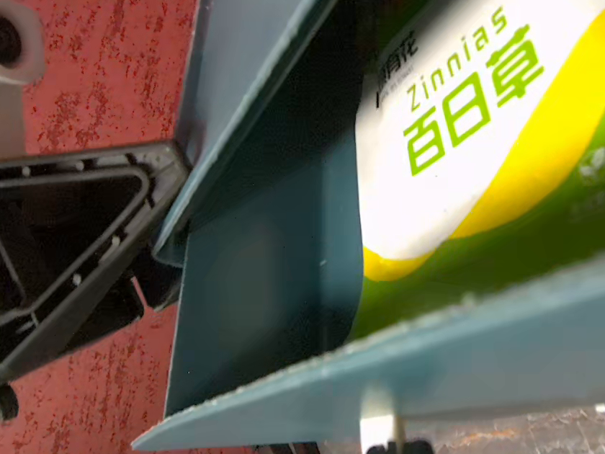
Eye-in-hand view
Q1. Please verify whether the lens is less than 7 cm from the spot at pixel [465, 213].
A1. nope

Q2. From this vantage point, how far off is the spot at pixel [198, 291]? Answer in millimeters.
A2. About 192 mm from the camera.

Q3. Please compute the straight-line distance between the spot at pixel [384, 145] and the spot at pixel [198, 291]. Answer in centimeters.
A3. Roughly 8.9 cm.

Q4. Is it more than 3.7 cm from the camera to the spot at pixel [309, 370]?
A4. yep

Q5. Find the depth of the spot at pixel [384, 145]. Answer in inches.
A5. The spot at pixel [384, 145] sits about 5.8 in away.

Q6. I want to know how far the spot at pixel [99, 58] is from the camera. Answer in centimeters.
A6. 69.6 cm.

